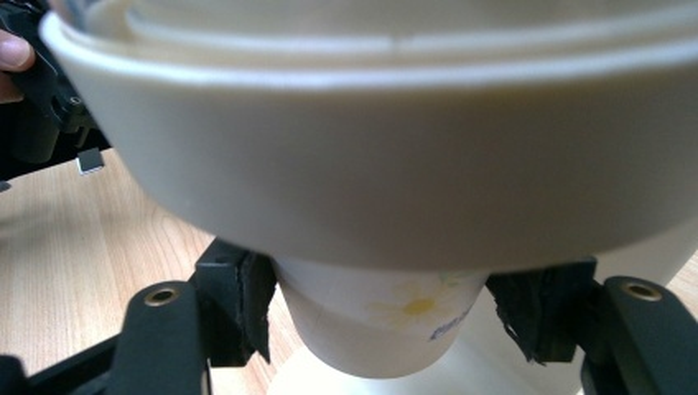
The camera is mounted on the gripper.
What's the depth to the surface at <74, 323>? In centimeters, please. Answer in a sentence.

The surface at <74, 323> sits about 22.4 centimeters away.

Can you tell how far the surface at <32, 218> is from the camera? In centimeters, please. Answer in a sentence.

The camera is 30.6 centimeters from the surface at <32, 218>.

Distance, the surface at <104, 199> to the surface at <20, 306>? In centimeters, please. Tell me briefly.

approx 11.1 centimeters

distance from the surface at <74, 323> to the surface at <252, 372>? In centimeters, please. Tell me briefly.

roughly 12.5 centimeters

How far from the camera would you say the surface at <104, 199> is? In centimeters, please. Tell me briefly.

Approximately 32.1 centimeters.

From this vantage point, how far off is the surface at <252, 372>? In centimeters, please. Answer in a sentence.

The depth is 19.4 centimeters.

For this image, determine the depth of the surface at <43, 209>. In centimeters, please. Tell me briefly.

About 31.3 centimeters from the camera.

